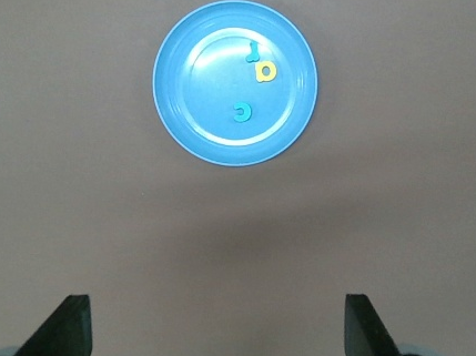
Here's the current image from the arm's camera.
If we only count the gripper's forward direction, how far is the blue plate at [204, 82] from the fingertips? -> roughly 380 millimeters
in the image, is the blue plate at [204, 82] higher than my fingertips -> yes
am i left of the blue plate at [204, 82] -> no
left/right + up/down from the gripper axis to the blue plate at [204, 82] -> 42 millimeters to the left; 102 millimeters up
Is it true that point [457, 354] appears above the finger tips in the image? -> no
